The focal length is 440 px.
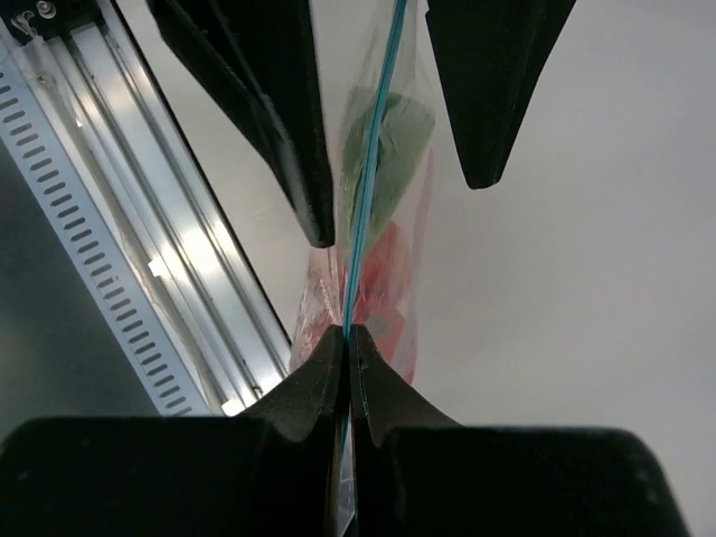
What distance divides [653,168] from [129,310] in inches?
20.51

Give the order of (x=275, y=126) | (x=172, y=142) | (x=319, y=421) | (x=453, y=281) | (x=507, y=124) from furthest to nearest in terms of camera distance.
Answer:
1. (x=453, y=281)
2. (x=172, y=142)
3. (x=507, y=124)
4. (x=275, y=126)
5. (x=319, y=421)

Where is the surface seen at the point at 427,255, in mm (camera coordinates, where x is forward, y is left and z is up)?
(412, -66, 16)

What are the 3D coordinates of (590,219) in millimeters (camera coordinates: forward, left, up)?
(434, -231, 52)

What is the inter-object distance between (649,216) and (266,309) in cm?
39.3

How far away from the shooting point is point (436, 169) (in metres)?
0.409

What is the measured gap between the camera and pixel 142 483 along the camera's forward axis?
0.031m

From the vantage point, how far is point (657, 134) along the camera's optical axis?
43.9 centimetres

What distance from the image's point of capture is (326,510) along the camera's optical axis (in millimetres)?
64

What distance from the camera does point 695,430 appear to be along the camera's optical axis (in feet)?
1.526

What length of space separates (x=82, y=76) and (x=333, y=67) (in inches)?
8.28

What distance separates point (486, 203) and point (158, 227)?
29.8cm

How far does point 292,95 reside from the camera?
9.4cm

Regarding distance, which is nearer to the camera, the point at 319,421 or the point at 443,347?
the point at 319,421

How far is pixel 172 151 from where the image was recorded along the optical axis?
373mm

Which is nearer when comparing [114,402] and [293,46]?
[293,46]

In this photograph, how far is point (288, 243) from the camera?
1.289 feet
